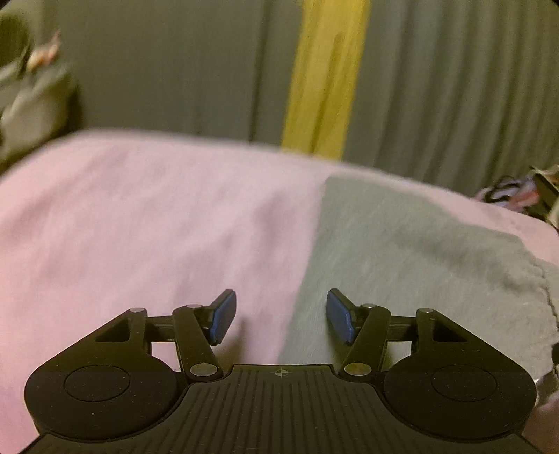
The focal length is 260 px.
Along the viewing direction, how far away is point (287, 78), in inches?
38.0
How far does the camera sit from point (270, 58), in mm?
918
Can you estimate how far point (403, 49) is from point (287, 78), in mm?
520
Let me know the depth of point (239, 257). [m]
0.275
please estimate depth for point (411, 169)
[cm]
111.5
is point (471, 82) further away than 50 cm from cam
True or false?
True
